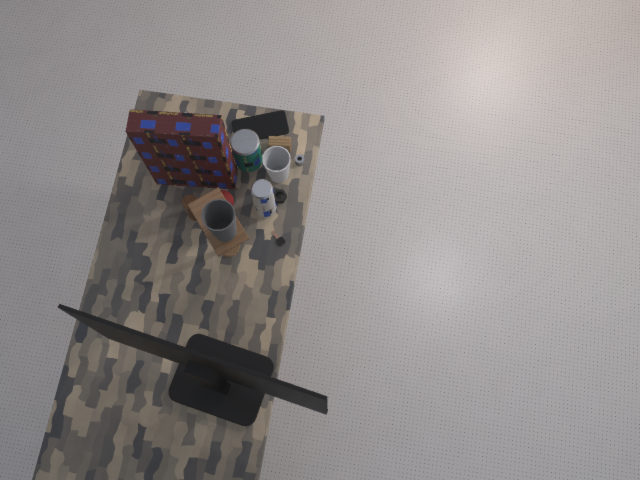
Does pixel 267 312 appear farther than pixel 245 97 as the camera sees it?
No

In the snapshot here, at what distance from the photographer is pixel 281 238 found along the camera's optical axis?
5.903 feet

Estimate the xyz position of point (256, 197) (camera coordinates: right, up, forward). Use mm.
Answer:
(-152, 102, 1697)

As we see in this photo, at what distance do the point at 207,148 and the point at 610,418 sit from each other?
5.081ft

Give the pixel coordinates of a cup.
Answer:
(219, 219)

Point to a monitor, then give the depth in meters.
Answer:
(212, 371), 1.421 meters

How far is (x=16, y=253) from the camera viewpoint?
8.027ft

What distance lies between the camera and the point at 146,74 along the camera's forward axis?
266.3cm

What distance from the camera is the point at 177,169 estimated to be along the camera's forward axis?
5.734 ft

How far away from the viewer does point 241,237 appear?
160.2 centimetres

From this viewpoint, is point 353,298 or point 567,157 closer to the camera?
point 353,298

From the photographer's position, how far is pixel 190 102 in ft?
6.325

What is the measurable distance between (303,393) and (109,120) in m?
1.674

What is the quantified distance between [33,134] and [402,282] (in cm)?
144.3

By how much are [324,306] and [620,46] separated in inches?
59.20

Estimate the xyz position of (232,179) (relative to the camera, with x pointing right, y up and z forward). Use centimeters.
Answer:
(-22.1, 15.3, 178.6)

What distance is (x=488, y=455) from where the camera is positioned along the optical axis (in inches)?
87.38

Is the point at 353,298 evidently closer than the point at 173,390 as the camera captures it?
No

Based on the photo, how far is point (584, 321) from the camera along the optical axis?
234.9 cm
